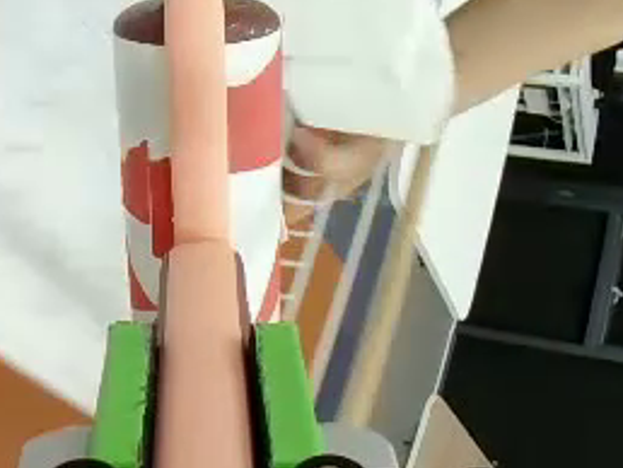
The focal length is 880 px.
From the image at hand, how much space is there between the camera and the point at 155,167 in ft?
0.587

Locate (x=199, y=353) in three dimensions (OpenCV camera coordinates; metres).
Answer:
(-0.018, 0.020, 0.142)

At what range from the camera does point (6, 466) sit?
585 millimetres

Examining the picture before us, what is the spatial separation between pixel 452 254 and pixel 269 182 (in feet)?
4.145

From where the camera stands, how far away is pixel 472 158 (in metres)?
1.452

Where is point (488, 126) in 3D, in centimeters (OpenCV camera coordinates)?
(31.7, -18.5, 152.8)

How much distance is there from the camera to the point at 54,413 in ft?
2.064

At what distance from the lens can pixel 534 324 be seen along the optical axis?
4.993 m

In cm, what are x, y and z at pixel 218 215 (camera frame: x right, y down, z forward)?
(-1.8, -0.3, 16.6)

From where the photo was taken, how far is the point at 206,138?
0.548ft

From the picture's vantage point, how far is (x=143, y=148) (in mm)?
181

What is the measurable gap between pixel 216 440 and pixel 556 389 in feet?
16.222

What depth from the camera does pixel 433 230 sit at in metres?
1.309

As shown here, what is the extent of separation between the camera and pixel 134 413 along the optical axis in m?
0.127
